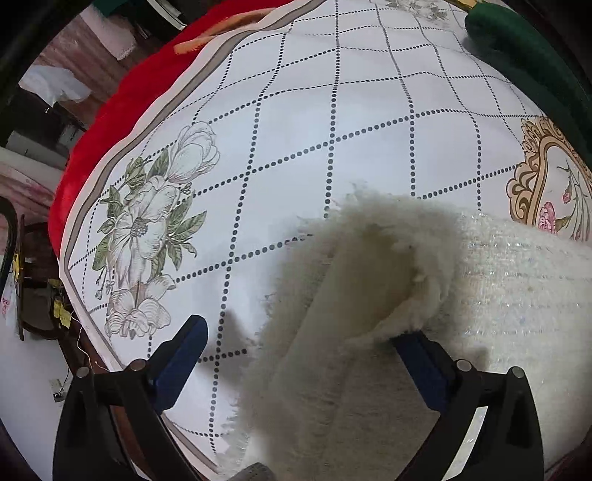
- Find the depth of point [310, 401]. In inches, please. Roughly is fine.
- 4 in
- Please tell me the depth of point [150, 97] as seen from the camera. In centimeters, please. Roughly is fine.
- 17 cm
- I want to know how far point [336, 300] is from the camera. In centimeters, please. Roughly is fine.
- 12 cm
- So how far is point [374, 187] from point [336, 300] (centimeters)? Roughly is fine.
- 7 cm
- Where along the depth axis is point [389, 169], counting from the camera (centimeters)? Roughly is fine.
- 12 cm
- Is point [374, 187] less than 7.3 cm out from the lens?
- no
